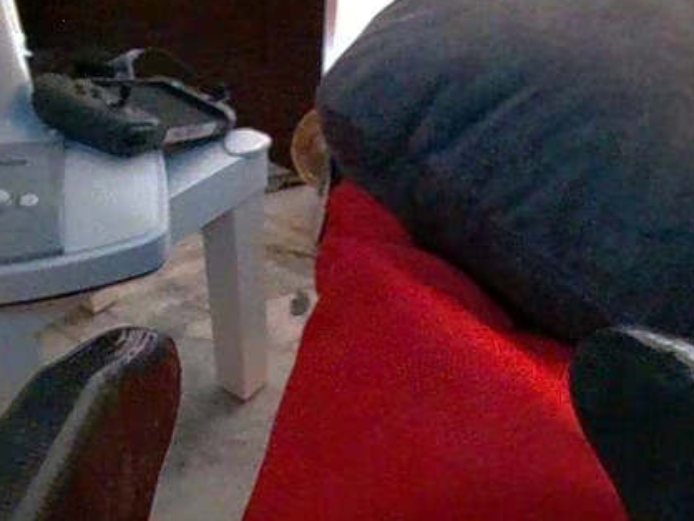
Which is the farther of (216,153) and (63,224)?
(216,153)

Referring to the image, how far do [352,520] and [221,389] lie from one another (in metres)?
0.64

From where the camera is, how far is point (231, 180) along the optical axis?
0.65 meters

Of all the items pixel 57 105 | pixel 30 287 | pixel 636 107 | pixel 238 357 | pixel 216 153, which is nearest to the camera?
pixel 636 107

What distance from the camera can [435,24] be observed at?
0.965 ft

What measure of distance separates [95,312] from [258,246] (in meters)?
0.36

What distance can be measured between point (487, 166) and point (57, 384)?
220mm

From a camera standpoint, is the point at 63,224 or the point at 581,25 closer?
the point at 581,25

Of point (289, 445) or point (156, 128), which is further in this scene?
point (156, 128)

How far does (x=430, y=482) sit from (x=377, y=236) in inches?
4.55

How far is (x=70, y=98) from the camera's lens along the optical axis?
518 mm

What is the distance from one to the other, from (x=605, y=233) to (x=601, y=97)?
0.05 metres

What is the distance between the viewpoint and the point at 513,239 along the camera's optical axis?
0.27 m

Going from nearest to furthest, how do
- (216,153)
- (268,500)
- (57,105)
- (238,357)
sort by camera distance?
1. (268,500)
2. (57,105)
3. (216,153)
4. (238,357)

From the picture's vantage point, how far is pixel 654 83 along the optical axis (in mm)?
255

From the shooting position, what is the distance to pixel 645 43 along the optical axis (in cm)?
26.8

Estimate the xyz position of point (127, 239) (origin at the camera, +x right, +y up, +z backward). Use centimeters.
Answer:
(-15.6, 1.4, -47.1)

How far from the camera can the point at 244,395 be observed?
0.83 meters

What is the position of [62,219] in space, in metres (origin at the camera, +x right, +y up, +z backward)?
(-0.198, 0.028, -0.463)

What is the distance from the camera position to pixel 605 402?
0.10 m

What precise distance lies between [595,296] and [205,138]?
46.6 centimetres

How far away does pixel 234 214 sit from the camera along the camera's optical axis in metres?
0.68

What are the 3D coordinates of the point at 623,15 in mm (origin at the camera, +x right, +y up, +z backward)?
(112, 99, -281)
